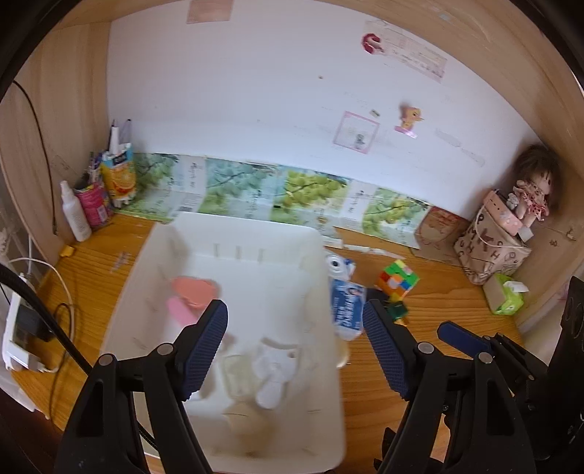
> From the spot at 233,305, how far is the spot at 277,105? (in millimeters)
342
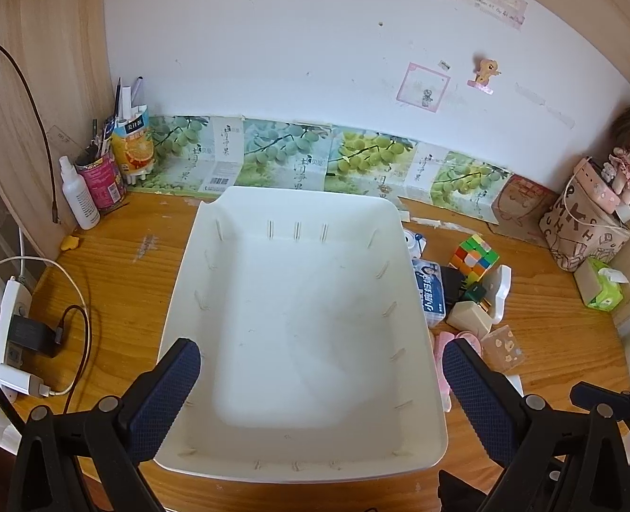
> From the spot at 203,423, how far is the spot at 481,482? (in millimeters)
323
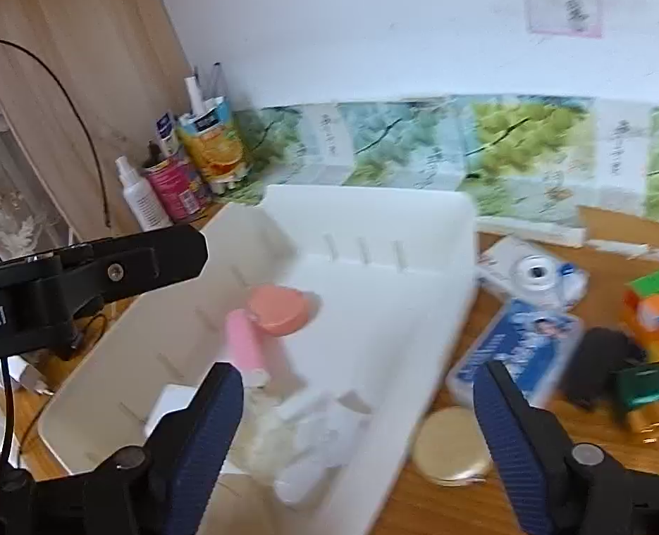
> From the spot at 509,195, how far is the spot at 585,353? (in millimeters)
229
